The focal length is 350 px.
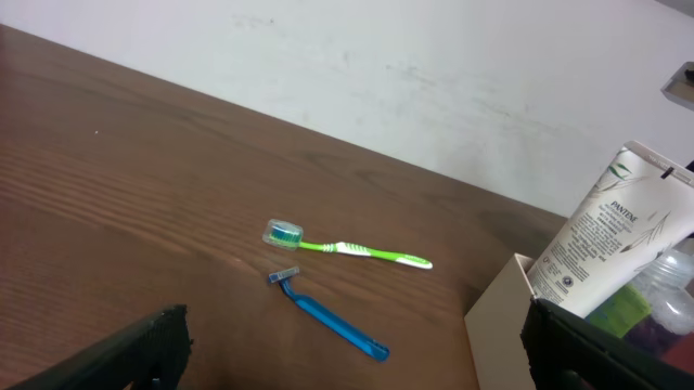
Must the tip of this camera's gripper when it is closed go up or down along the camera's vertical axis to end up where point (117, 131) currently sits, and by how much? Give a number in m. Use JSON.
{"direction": "up", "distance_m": 0.110}

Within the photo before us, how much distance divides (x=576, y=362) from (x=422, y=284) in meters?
0.306

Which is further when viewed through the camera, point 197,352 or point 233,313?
point 233,313

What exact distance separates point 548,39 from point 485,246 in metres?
0.323

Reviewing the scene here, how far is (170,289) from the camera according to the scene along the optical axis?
27.0cm

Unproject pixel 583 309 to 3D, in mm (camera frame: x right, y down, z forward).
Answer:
(169, 82, 252)

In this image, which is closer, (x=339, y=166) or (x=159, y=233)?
(x=159, y=233)

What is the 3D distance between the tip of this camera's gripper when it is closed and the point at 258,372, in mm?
180

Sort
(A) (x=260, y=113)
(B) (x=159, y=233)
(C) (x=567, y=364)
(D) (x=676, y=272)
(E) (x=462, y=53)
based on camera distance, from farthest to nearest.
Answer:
(A) (x=260, y=113) > (E) (x=462, y=53) > (B) (x=159, y=233) > (D) (x=676, y=272) > (C) (x=567, y=364)

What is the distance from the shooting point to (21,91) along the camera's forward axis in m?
0.416

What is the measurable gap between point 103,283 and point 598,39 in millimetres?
673

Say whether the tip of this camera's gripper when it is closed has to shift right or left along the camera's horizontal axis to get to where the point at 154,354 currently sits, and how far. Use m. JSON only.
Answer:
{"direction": "left", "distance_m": 0.043}

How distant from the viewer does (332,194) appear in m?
0.460

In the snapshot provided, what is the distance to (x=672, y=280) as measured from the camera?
236 millimetres

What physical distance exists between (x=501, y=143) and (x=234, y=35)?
46.7 centimetres

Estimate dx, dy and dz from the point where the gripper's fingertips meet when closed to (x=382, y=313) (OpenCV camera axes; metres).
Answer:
(0.030, 0.074, 0.227)

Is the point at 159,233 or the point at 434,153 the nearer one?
the point at 159,233

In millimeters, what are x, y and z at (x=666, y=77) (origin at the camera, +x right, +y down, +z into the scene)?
(486, -182, 535)

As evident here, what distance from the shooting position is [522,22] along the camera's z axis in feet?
1.664

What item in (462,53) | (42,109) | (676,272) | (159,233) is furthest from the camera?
(462,53)

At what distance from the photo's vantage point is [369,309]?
321mm

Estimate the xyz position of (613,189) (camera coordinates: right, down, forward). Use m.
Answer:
(0.185, -0.005, 0.245)

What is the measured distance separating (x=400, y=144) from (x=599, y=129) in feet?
1.081

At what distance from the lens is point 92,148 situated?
0.374m

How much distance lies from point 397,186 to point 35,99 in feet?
1.554

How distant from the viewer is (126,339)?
2.80 inches

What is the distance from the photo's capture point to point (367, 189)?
1.643ft
